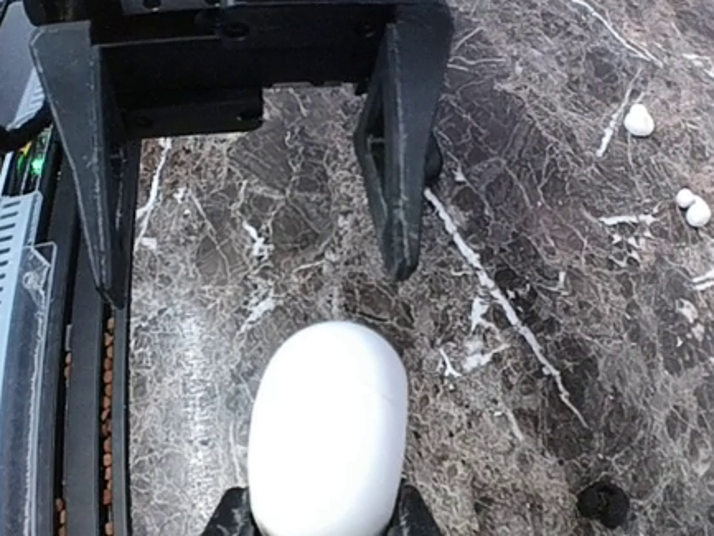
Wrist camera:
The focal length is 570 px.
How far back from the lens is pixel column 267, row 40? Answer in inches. 6.4 in
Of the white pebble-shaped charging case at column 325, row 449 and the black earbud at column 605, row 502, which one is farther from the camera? the black earbud
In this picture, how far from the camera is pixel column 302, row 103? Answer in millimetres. 406 mm
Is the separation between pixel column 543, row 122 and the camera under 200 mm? no
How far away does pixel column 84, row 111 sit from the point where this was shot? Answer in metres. 0.134 m
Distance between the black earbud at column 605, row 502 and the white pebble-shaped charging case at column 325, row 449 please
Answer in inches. 9.1 in
